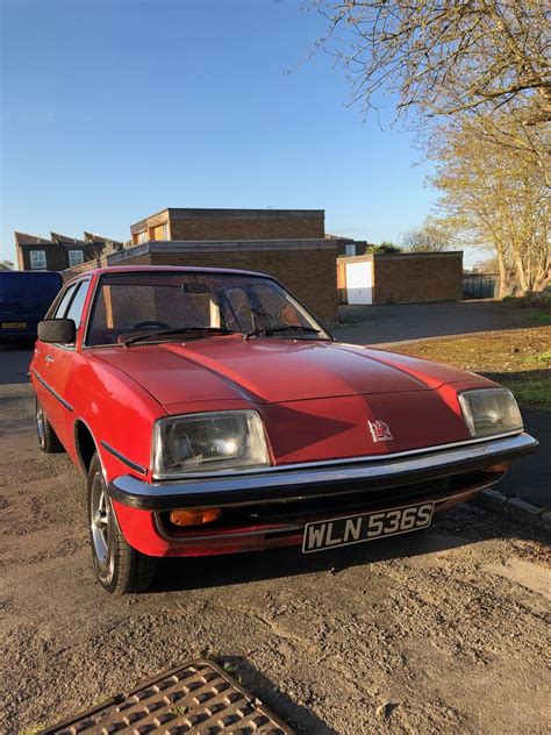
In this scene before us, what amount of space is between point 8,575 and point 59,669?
970 mm

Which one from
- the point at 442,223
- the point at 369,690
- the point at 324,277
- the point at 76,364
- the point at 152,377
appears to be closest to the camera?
the point at 369,690

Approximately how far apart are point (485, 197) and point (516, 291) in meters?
7.83

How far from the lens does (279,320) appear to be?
3.92 meters

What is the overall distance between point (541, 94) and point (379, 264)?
2646cm

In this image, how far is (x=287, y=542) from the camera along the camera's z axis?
237cm

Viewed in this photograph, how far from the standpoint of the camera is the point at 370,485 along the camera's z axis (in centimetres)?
230

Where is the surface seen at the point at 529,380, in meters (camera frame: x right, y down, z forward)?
(3.37, 0.18, 7.36)

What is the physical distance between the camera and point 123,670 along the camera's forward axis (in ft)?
6.97

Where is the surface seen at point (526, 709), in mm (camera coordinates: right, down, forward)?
(861, 1177, 1903)

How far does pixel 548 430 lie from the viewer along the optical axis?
16.7ft

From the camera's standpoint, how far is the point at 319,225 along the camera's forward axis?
87.6 ft

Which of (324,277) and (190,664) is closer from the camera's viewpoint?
(190,664)

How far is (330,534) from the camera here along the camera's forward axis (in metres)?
2.34

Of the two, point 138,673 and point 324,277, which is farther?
point 324,277

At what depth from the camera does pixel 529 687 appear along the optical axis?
2.01 m

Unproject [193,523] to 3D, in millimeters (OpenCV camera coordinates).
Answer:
(-330, 629, 2229)

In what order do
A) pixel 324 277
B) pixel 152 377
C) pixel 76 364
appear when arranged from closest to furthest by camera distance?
pixel 152 377 < pixel 76 364 < pixel 324 277

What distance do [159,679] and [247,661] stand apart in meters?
0.34

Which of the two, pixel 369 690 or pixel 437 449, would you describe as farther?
pixel 437 449

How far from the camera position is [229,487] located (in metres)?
2.13

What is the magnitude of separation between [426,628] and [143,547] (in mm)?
1263

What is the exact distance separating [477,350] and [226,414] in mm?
9694
